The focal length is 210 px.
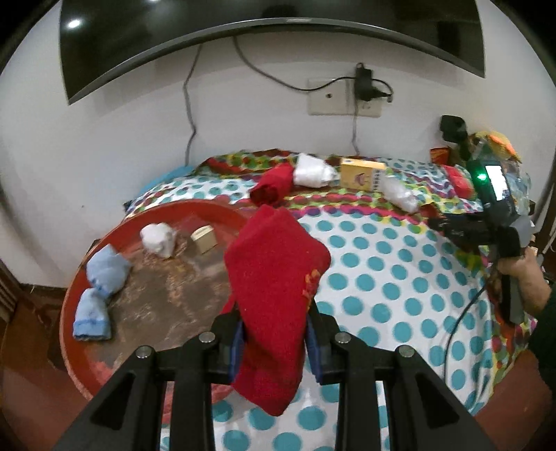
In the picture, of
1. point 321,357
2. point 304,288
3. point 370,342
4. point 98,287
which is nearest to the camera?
point 321,357

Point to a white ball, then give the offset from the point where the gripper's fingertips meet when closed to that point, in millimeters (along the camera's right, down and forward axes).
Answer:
[158,239], offset (-159, -33, 133)

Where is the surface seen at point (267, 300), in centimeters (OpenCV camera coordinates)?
(-0.3, 2.7, 9.2)

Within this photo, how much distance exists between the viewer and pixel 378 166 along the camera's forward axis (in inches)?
13.27

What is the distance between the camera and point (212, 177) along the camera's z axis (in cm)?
42.7

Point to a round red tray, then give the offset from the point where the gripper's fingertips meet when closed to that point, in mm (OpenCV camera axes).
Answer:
(146,302), offset (-166, 48, 102)

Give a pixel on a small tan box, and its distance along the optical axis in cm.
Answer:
[204, 239], 27.9 cm

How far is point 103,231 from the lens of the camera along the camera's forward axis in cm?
57.5

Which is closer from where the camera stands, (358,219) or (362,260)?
(362,260)

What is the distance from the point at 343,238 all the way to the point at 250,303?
223 millimetres

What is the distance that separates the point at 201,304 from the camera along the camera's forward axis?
0.228 meters

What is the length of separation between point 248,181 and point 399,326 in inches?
14.38

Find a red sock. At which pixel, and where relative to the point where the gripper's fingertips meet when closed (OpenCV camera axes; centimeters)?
(275,278), offset (0.1, -1.7, -3.5)

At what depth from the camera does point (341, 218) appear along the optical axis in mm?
318

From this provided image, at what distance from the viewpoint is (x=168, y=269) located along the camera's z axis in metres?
0.271

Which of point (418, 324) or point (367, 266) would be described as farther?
point (367, 266)

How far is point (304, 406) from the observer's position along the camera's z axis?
14.3 cm

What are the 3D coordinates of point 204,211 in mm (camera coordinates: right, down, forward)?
(-111, -43, 324)

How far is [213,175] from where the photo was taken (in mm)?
453

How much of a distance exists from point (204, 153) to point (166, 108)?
14.5cm

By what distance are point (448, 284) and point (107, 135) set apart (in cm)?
74.3
